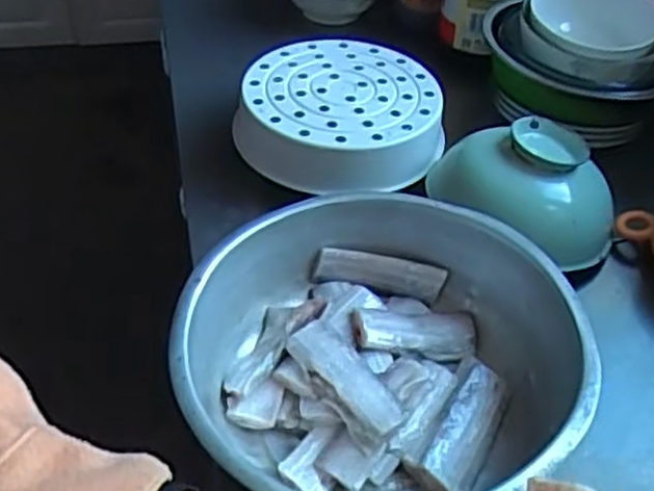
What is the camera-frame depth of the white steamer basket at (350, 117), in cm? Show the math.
Opposite edges: (232, 119), (442, 119)
Real size across the view ~ 21.1 cm
Size in the image = 442 - 232 = 210 px
Focal length ~ 770 px
Distance = focal length * real size / size in the image = 770 * 21.1 / 210 = 77.4 cm
